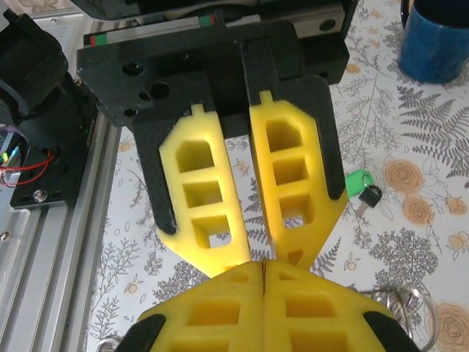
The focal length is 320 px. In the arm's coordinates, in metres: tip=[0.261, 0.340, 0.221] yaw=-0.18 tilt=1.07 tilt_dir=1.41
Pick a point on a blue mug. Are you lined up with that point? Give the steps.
Blue mug: at (444, 33)
Going straight down, the gripper lands at: (271, 346)
Offset right in the image ≈ 0.203 m
Offset up in the image ≈ 0.282 m
Image right, in the arm's axes = (cos(yaw), sin(yaw)) = (cos(-0.18), sin(-0.18)) = (0.984, -0.179)
Image up, in the arm's axes = (-sin(yaw), cos(yaw)) = (0.179, 0.984)
Move = offset right × image right + offset up × image up = 0.203 × (0.984, -0.179) + 0.282 × (0.179, 0.984) = (0.250, 0.241) m
Target = tip + move = (0.261, 0.340) + (0.250, 0.241) = (0.511, 0.581) m
Distance to move = √(0.250² + 0.241²) = 0.347 m
Lined up (within 0.02 m)? 0.347 ≥ 0.02, so no
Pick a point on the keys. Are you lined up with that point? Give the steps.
Keys: at (359, 184)
Going straight down, the gripper lands at: (271, 346)
Offset right in the image ≈ 0.097 m
Offset up in the image ≈ 0.143 m
Image right, in the arm's axes = (cos(yaw), sin(yaw)) = (cos(-0.18), sin(-0.18)) = (0.984, -0.179)
Image up, in the arm's axes = (-sin(yaw), cos(yaw)) = (0.179, 0.984)
Move = offset right × image right + offset up × image up = 0.097 × (0.984, -0.179) + 0.143 × (0.179, 0.984) = (0.121, 0.123) m
Target = tip + move = (0.261, 0.340) + (0.121, 0.123) = (0.382, 0.463) m
Distance to move = √(0.121² + 0.123²) = 0.173 m
Lined up (within 0.02 m)? 0.173 ≥ 0.02, so no
